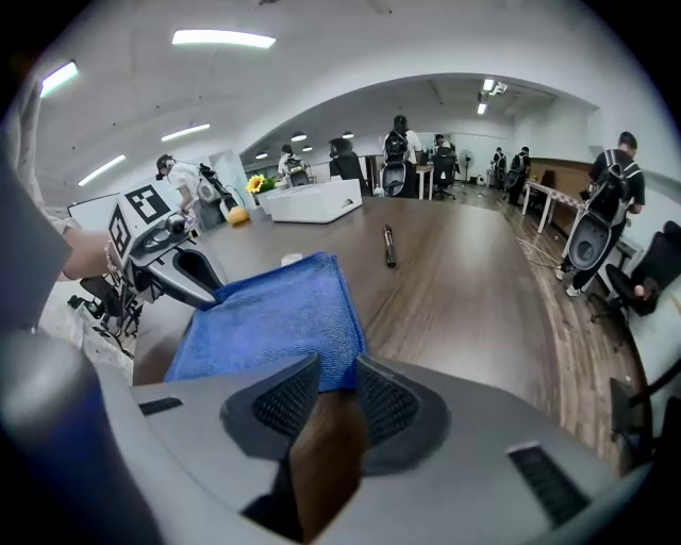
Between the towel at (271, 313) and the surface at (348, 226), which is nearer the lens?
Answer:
The towel at (271, 313)
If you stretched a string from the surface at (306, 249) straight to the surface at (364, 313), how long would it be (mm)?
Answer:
187 mm
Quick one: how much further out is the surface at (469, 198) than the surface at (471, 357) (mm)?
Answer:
2901 mm
